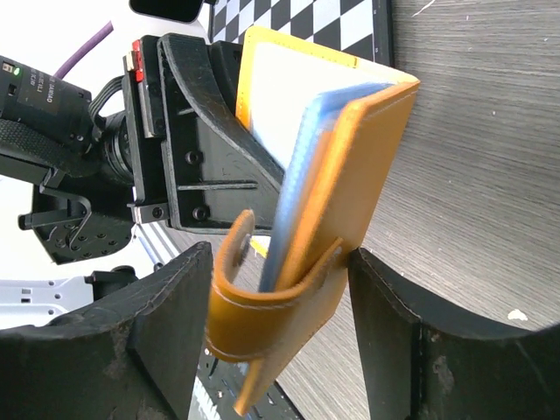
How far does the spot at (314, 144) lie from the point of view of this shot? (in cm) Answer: roughly 10.0 cm
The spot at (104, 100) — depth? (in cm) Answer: roughly 24.0 cm
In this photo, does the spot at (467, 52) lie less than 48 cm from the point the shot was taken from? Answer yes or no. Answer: yes
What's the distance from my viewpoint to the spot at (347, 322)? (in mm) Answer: roughly 326 mm
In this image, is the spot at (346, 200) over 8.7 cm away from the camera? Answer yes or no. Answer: yes
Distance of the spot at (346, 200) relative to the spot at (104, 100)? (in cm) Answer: roughly 19.3 cm
